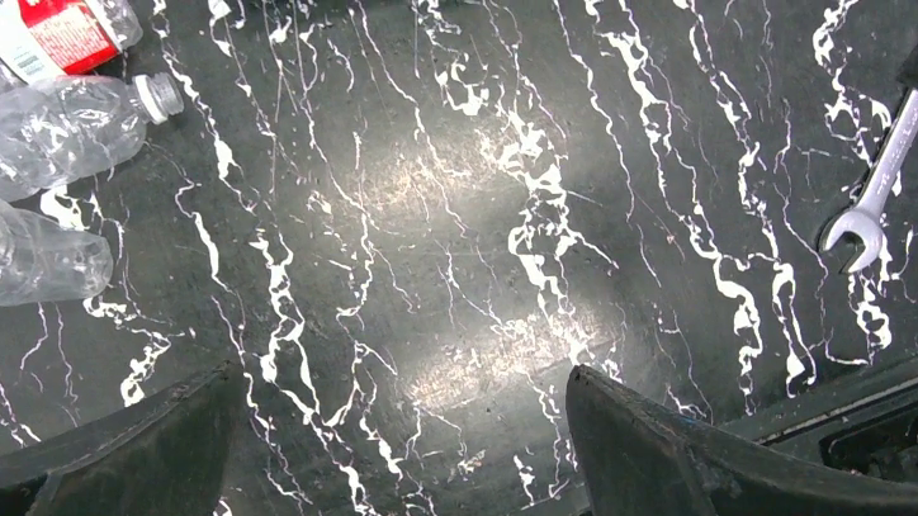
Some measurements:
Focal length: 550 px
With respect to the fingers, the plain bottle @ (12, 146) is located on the left.
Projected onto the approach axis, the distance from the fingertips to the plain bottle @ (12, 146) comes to 218 millimeters.
